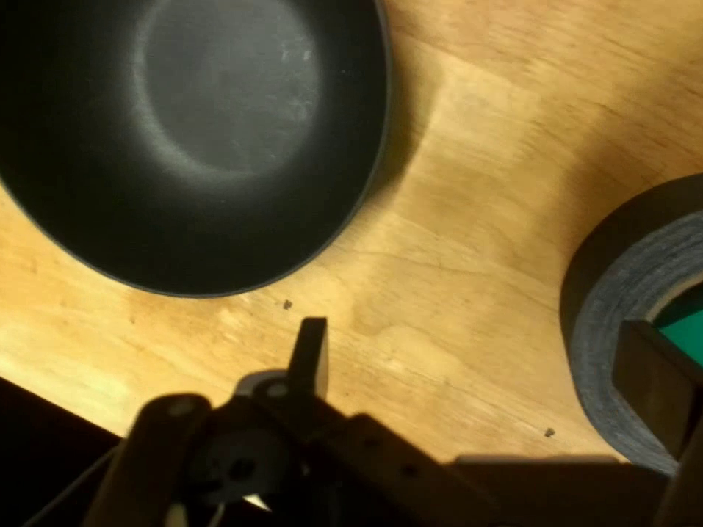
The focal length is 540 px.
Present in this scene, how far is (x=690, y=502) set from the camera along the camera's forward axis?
0.07 metres

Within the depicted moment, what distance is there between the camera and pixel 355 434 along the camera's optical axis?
0.09 metres

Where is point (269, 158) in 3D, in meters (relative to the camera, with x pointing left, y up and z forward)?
(0.040, 0.052, 0.269)

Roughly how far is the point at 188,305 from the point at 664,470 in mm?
257

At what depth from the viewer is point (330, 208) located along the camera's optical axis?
22.7 centimetres

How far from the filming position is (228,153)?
0.27 meters

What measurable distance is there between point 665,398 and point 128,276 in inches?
8.16

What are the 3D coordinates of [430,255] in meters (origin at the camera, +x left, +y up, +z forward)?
(-0.040, 0.004, 0.271)

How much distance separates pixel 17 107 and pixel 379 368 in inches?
8.38

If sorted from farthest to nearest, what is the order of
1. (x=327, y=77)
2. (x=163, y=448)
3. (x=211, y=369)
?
(x=211, y=369)
(x=327, y=77)
(x=163, y=448)

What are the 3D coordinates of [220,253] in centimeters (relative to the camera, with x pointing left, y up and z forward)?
(6.2, 0.5, 25.6)

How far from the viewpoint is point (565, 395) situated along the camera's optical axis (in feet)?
0.92

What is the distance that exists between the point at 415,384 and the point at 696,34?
21.0 centimetres

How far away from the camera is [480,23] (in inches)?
9.03

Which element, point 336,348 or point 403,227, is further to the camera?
point 336,348

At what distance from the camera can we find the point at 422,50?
239 millimetres

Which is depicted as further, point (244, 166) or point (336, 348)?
point (336, 348)

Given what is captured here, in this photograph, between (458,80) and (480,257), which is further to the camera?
(480,257)

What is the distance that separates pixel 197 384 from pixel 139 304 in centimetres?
6.1

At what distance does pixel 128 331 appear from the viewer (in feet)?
1.11

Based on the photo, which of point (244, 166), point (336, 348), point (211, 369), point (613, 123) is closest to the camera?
point (613, 123)

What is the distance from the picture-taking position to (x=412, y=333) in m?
0.29

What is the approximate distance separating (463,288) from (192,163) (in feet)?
0.50
